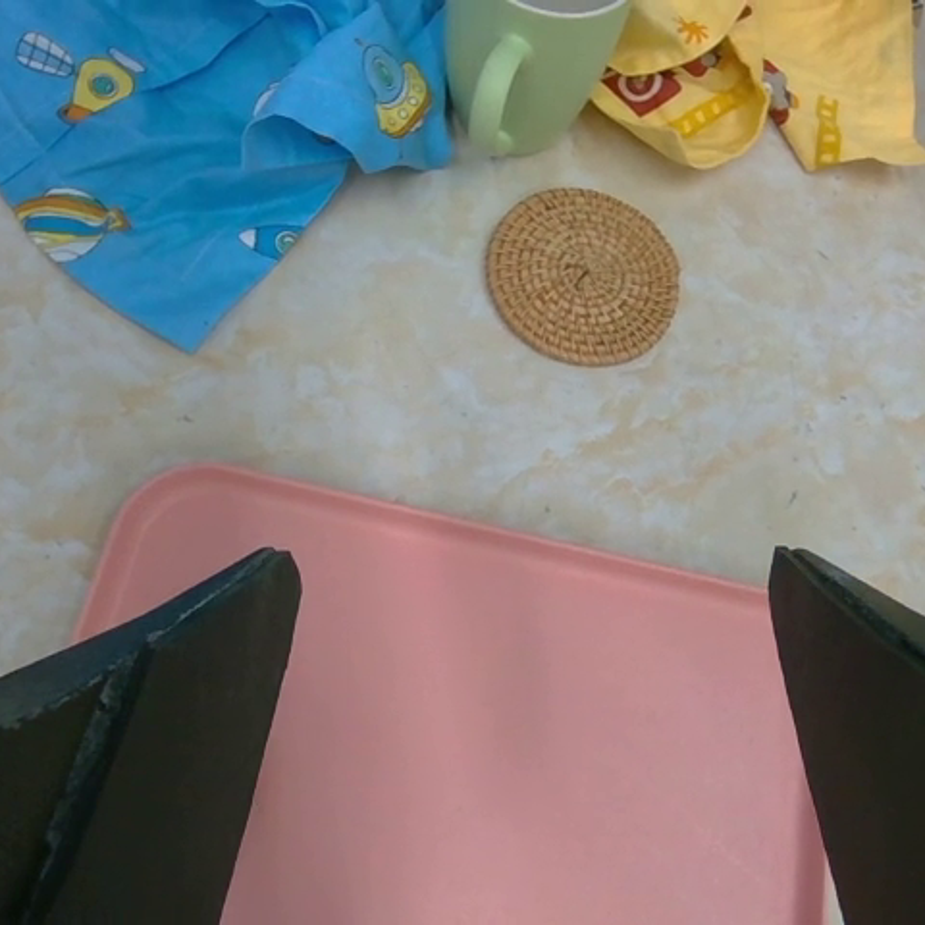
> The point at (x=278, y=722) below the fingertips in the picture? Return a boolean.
true
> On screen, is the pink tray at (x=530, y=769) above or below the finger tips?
below
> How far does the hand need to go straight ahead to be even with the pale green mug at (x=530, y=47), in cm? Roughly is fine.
28 cm
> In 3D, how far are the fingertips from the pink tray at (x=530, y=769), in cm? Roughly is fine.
21 cm
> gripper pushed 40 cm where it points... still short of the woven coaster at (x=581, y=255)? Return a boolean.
false
